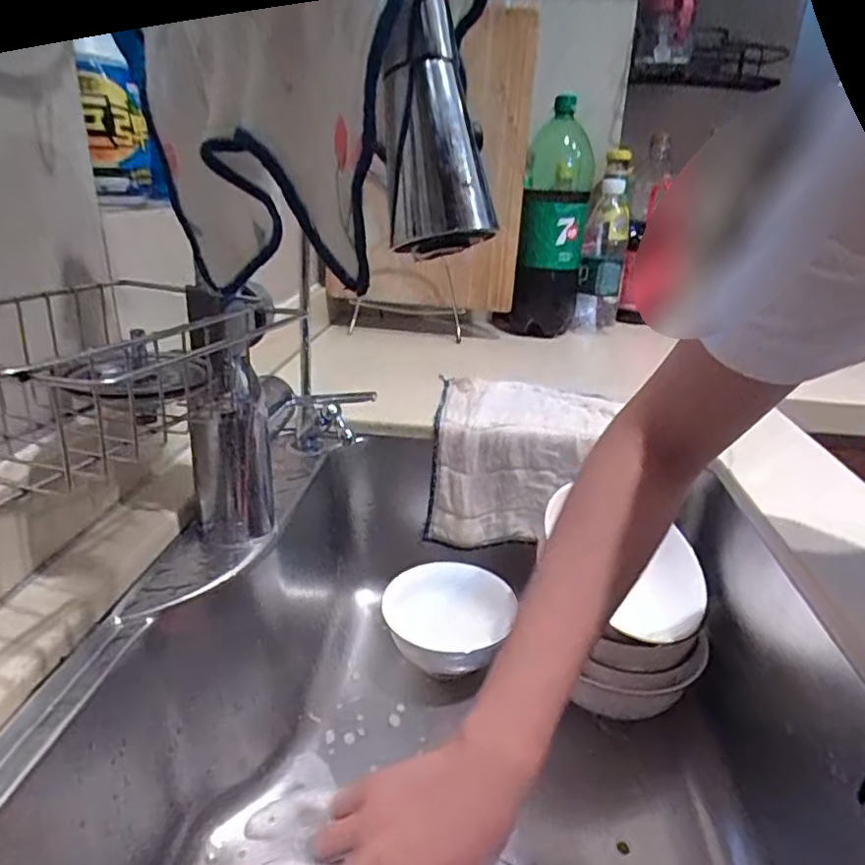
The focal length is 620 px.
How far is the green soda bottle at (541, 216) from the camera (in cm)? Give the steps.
Edge pixels: (575, 94), (523, 336)
Actual size ~ 35.5 cm
Size in pixels = sqrt((575 - 523)**2 + (336 - 94)**2) = 248 px
Distance from the camera = focal length * actual size / size in pixels = 620 * 35.5 / 248 = 88.8 cm
